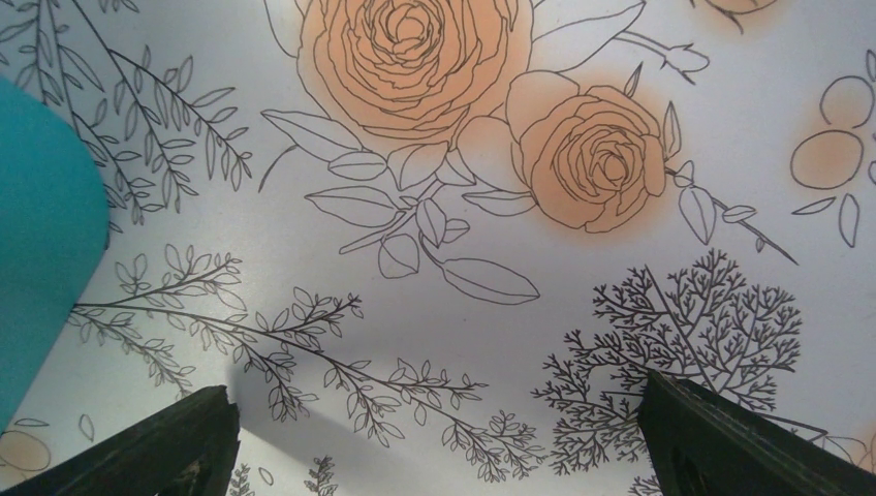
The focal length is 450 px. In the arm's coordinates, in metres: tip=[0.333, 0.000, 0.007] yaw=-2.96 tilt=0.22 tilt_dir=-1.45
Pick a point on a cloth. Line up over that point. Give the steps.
Cloth: pixel (464, 155)
Where the gripper would land: (449, 404)
Gap right in the picture ≈ 0.004 m
Gap up in the picture ≈ 0.053 m
Picture right, in the arm's axes = (cos(yaw), sin(yaw)) = (cos(-2.96), sin(-2.96)) = (-0.984, -0.181)
Picture up, in the arm's axes = (-sin(yaw), cos(yaw)) = (0.181, -0.984)
Move = gap right · picture right + gap up · picture up = 0.004 · (-0.984, -0.181) + 0.053 · (0.181, -0.984) = (0.006, -0.053) m
Target = tip + move = (0.333, 0.000) + (0.006, -0.053) = (0.339, -0.053) m
Distance to move = √(0.006² + (-0.053)²) = 0.053 m
Lined up already (within 0.02 m)? 0.053 ≥ 0.02, so no
